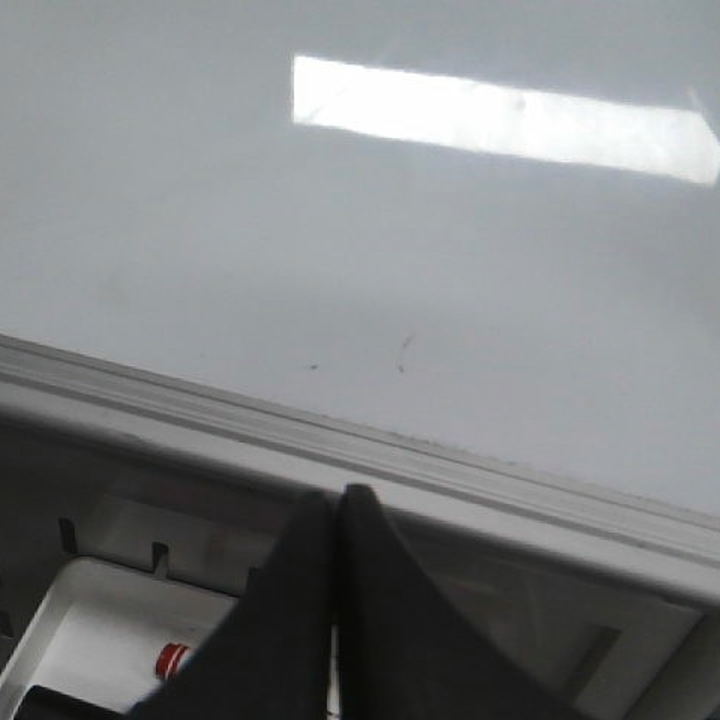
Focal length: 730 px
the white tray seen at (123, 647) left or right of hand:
left
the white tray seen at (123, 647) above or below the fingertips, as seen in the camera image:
below
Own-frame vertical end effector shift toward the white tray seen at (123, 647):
down
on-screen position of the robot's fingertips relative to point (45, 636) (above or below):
above
